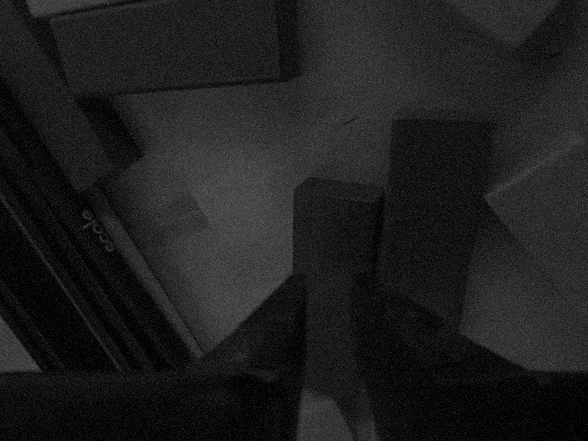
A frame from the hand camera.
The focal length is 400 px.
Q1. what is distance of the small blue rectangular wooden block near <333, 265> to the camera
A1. ~117mm

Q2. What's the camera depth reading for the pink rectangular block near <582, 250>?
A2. ~95mm

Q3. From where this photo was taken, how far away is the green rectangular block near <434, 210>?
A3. ~101mm

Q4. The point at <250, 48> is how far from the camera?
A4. ~101mm

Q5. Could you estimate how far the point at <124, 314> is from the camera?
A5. ~156mm

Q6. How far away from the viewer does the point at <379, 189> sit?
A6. ~114mm

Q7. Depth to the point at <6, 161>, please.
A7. ~146mm

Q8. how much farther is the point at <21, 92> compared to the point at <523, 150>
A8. ~35mm

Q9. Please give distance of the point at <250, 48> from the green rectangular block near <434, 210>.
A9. ~62mm

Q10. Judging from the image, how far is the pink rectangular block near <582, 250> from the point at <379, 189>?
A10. ~52mm

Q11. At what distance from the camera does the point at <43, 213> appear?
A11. ~148mm

